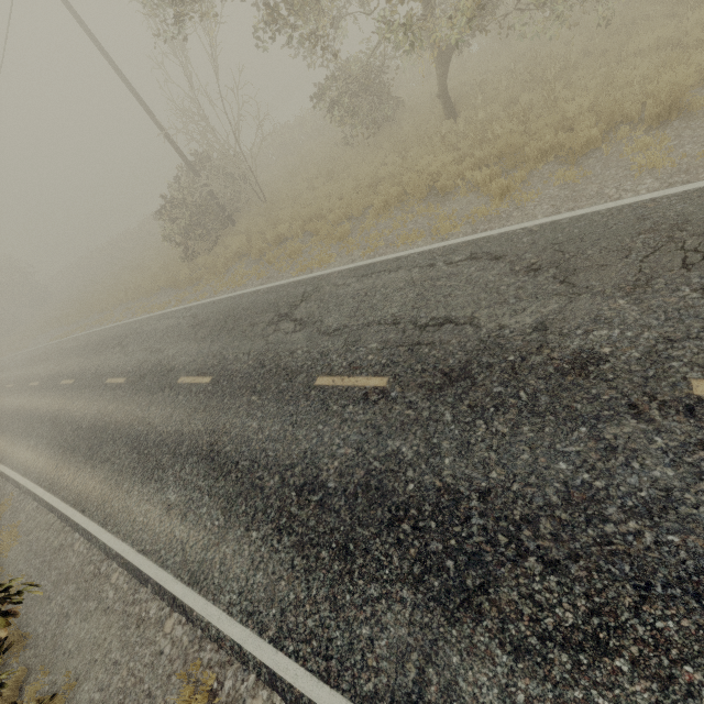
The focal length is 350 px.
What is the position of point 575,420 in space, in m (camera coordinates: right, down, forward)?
(2.40, 0.74, 3.77)

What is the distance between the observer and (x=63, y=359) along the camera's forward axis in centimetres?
1812

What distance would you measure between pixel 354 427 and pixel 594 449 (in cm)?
297

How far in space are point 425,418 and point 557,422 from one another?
5.09 ft

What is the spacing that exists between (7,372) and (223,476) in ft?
92.2

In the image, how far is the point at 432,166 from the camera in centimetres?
938

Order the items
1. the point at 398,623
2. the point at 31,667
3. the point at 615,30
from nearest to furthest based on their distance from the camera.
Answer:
the point at 398,623 < the point at 31,667 < the point at 615,30

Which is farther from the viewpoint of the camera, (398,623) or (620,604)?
(398,623)

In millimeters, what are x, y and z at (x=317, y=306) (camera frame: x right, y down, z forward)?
(-817, -1076, 8297)

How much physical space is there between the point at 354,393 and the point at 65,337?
24937 millimetres

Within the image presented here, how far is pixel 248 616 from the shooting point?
171 inches

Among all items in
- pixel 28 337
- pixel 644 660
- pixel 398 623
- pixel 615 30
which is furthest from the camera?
pixel 28 337

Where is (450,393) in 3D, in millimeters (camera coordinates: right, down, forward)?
(1342, 562, 4797)

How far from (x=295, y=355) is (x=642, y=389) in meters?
5.60

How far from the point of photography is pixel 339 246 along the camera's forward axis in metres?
10.4

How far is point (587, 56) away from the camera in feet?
34.9

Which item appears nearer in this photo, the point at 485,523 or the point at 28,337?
the point at 485,523

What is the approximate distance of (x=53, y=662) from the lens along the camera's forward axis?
5699mm

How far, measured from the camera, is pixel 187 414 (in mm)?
8055

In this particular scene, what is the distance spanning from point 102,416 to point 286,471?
822cm

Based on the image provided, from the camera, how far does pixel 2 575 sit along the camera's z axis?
8172 millimetres
